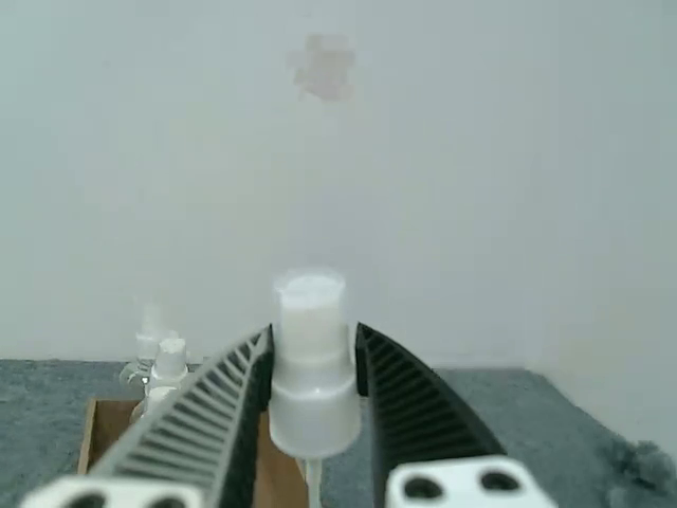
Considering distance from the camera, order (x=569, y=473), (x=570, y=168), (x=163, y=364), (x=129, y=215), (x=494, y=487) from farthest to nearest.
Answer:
(x=570, y=168), (x=569, y=473), (x=129, y=215), (x=163, y=364), (x=494, y=487)

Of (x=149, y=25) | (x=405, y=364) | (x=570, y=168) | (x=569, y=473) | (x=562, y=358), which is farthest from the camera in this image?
(x=562, y=358)

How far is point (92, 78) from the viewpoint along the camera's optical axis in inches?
16.73

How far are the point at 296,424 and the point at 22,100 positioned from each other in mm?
422

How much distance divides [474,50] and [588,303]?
0.472m

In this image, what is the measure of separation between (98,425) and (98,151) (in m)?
0.244

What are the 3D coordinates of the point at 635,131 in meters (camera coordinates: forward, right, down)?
(0.725, 0.452, -0.189)

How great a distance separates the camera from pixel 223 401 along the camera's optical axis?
94 millimetres

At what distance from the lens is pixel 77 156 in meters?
0.441

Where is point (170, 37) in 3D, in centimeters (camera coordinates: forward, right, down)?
(43.8, -15.2, -20.0)

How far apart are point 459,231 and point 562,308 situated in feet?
0.941

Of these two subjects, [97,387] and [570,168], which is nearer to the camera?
[97,387]

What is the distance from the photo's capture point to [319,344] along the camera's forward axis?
0.407 feet

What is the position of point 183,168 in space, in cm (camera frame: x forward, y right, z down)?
(48.2, -15.5, -8.9)

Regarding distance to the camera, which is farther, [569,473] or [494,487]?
[569,473]

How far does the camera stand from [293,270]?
574 millimetres

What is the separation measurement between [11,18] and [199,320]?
0.330 metres

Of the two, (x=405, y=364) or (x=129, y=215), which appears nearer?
(x=405, y=364)

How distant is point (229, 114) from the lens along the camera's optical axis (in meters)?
0.482

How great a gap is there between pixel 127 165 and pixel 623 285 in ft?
2.272

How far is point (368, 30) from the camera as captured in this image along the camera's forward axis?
0.509 m

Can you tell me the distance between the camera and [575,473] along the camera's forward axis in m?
0.600

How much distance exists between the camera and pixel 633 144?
733 millimetres
